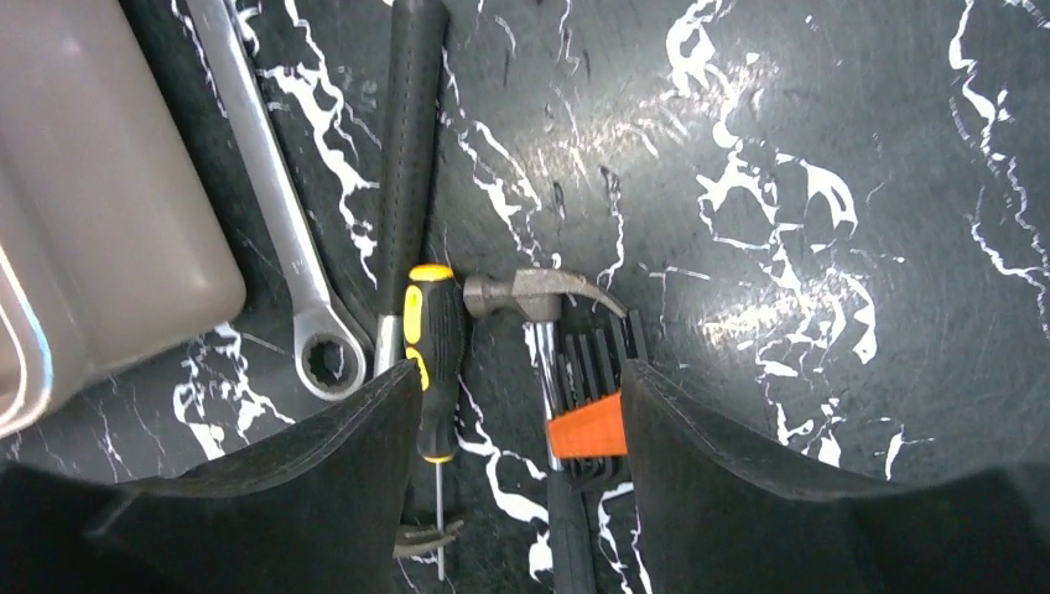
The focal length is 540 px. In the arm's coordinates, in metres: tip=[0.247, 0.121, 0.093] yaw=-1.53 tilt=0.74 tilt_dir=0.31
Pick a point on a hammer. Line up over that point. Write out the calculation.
Hammer: pixel (530, 293)
Spot straight below the gripper: (560, 321)
Error right in the image: about -0.011 m
Error up in the image: about 0.011 m
Image right, in the arm's axes = (cos(yaw), sin(yaw)) = (cos(-1.53), sin(-1.53)) = (0.041, -0.999)
Image up, in the arm's axes = (-sin(yaw), cos(yaw)) = (0.999, 0.041)
Move = error right * image right + error up * image up = -0.011 * (0.041, -0.999) + 0.011 * (0.999, 0.041) = (0.011, 0.011) m
Target = tip + move = (0.247, 0.121) + (0.011, 0.011) = (0.258, 0.132) m
Length of the move = sqrt(0.011^2 + 0.011^2) = 0.016 m
Lined up to begin with (within 0.02 m)? 0.016 < 0.02, so yes
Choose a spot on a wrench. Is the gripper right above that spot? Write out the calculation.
Wrench: pixel (329, 333)
Spot straight below the gripper: (560, 321)
Error right in the image: about -0.103 m
Error up in the image: about -0.010 m
Image right, in the arm's axes = (cos(yaw), sin(yaw)) = (cos(-1.53), sin(-1.53)) = (0.041, -0.999)
Image up, in the arm's axes = (-sin(yaw), cos(yaw)) = (0.999, 0.041)
Move = error right * image right + error up * image up = -0.103 * (0.041, -0.999) + (-0.010) * (0.999, 0.041) = (-0.014, 0.102) m
Target = tip + move = (0.247, 0.121) + (-0.014, 0.102) = (0.233, 0.223) m
Length of the move = sqrt((-0.014)^2 + 0.102^2) = 0.103 m
Lined up (within 0.02 m)? 0.103 >= 0.02, so no
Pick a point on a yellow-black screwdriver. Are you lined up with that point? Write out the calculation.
Yellow-black screwdriver: pixel (435, 318)
Spot straight below the gripper: (560, 321)
Error right in the image: about -0.048 m
Error up in the image: about 0.001 m
Image right, in the arm's axes = (cos(yaw), sin(yaw)) = (cos(-1.53), sin(-1.53)) = (0.041, -0.999)
Image up, in the arm's axes = (-sin(yaw), cos(yaw)) = (0.999, 0.041)
Move = error right * image right + error up * image up = -0.048 * (0.041, -0.999) + 0.001 * (0.999, 0.041) = (-0.001, 0.048) m
Target = tip + move = (0.247, 0.121) + (-0.001, 0.048) = (0.246, 0.169) m
Length of the move = sqrt((-0.001)^2 + 0.048^2) = 0.048 m
Lined up (within 0.02 m)? 0.048 >= 0.02, so no
